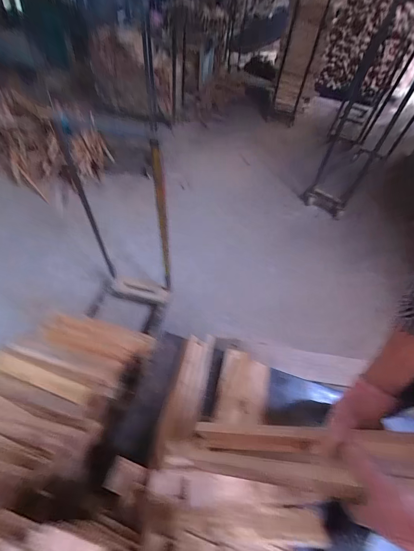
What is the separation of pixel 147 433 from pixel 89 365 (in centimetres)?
47.2

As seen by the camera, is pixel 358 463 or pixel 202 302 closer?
pixel 358 463

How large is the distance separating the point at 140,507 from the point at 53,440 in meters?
0.39

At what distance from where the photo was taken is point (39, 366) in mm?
1046

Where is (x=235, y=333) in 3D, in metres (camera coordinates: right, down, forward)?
(0.224, 0.460, 1.971)

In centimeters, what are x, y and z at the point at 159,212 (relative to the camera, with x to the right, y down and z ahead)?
(-25.8, -34.0, 134.7)

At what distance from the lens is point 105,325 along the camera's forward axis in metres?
1.51

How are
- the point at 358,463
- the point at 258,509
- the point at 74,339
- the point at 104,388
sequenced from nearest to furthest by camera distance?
the point at 358,463
the point at 258,509
the point at 104,388
the point at 74,339

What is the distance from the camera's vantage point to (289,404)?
90.8 cm

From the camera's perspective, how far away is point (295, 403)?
909 millimetres

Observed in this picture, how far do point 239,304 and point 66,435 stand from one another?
166.6cm

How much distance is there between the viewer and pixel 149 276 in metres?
2.21

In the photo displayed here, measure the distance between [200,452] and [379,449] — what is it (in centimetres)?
32.2

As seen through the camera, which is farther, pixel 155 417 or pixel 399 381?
pixel 155 417

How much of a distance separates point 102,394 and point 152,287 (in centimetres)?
96.8

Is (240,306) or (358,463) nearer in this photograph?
(358,463)

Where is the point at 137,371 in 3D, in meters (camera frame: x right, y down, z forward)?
(-0.328, 0.451, 1.168)

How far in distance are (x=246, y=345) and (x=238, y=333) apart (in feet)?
1.99

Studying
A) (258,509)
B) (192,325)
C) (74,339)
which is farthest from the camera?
(192,325)

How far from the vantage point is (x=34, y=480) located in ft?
1.97

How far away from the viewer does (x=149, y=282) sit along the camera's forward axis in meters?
2.17

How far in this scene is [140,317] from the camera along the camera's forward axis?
1.96 meters

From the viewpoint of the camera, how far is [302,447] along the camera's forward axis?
0.44 meters
